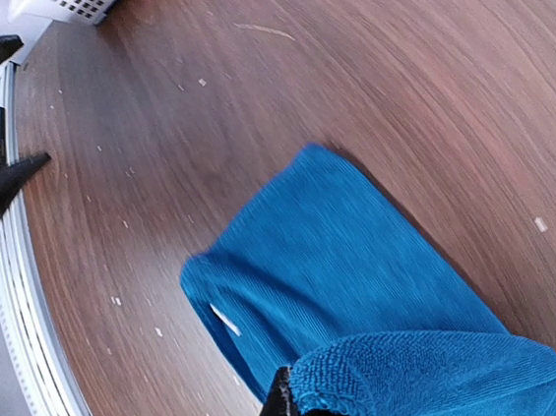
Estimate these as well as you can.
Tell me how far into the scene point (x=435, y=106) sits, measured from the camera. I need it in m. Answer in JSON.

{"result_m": 0.176}

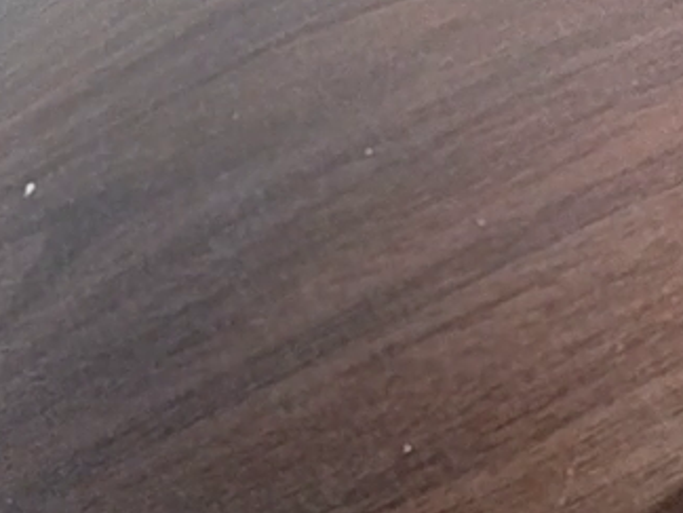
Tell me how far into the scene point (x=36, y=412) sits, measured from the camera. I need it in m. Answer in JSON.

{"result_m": 0.147}

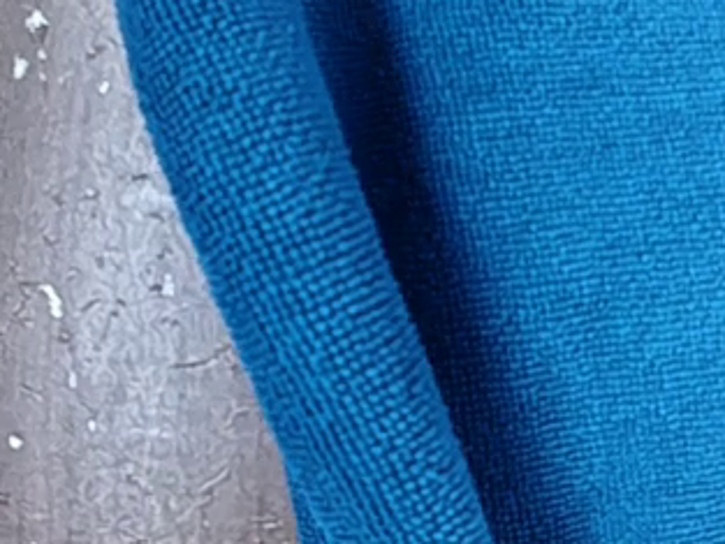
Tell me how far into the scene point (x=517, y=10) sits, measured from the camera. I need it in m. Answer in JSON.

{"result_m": 0.105}

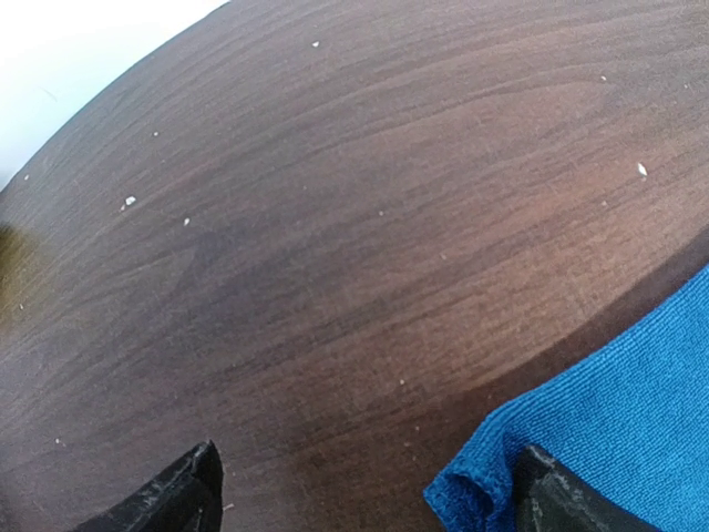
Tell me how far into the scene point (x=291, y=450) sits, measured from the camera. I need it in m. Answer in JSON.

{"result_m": 0.116}

